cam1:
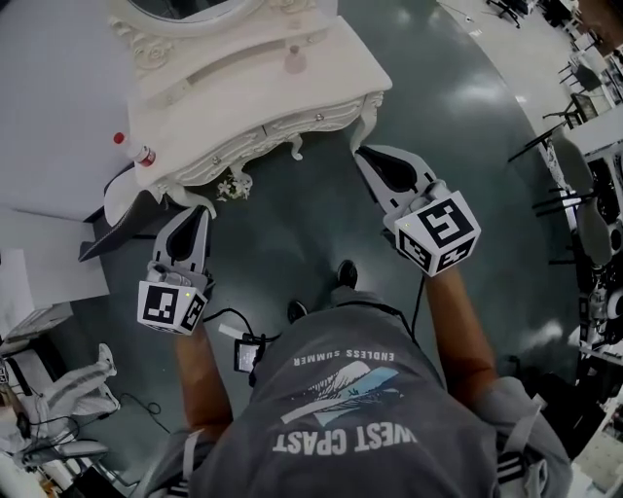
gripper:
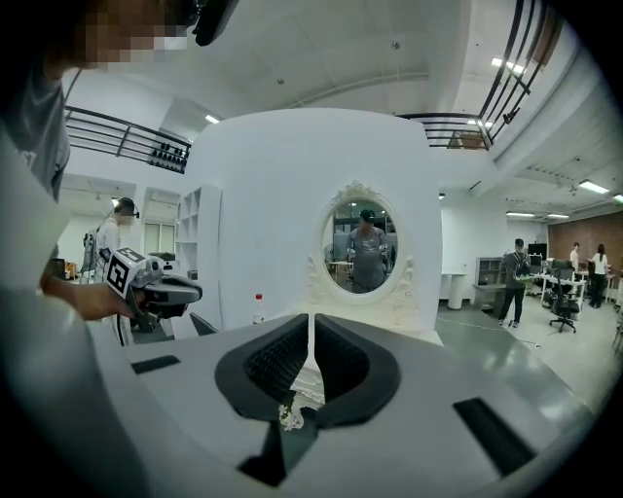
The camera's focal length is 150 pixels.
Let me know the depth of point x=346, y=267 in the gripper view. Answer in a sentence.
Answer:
The camera depth at point x=346, y=267 in the gripper view is 0.877 metres.
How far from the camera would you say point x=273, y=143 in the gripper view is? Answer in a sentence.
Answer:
The camera sees point x=273, y=143 in the gripper view at a depth of 1.167 metres.
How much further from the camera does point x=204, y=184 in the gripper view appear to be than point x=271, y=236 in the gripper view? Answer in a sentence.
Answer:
How much farther point x=204, y=184 in the gripper view is than point x=271, y=236 in the gripper view from the camera: 0.255 metres.
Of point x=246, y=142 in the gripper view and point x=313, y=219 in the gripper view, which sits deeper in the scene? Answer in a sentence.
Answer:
In terms of distance to the camera, between point x=246, y=142 in the gripper view and point x=313, y=219 in the gripper view the larger belongs to point x=246, y=142 in the gripper view.
